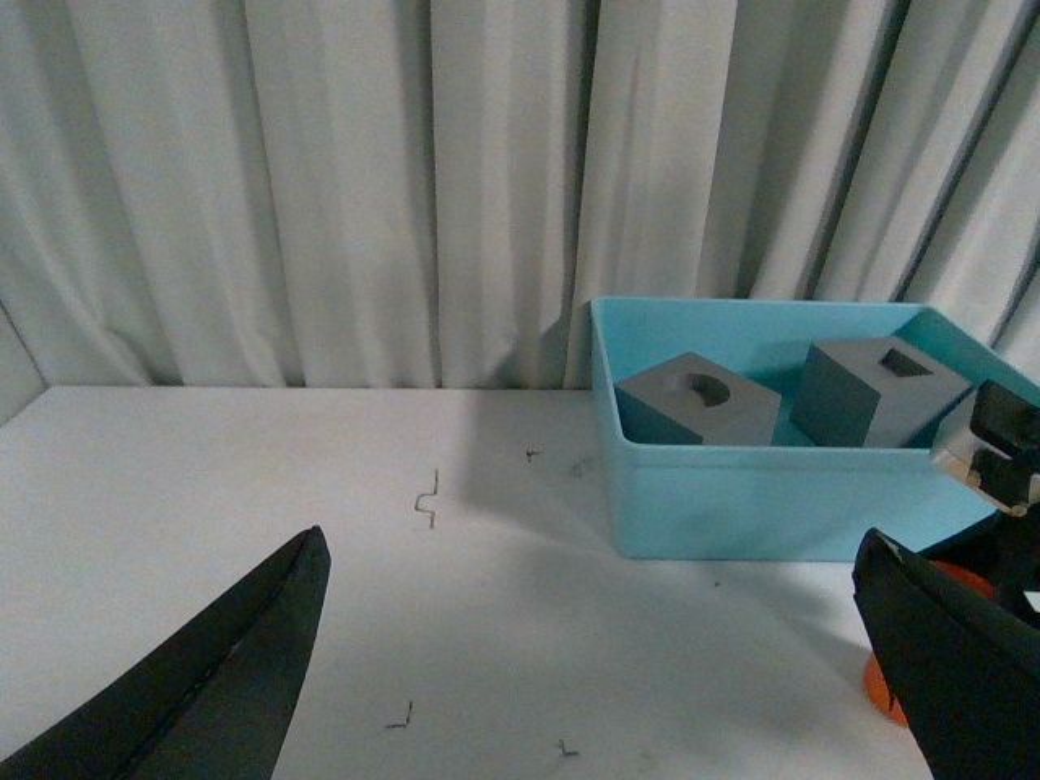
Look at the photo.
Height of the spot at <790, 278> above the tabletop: 0.118 m
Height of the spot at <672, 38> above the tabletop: 0.311 m
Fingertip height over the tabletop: 0.264 m
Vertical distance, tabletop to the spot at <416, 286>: 0.111 m
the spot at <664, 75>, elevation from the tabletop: 0.288 m
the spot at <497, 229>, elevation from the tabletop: 0.167 m
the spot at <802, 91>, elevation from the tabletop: 0.275 m
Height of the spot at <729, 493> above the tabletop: 0.066 m
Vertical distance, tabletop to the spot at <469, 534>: 0.000 m
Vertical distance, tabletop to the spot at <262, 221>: 0.170 m
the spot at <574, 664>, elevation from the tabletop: 0.000 m
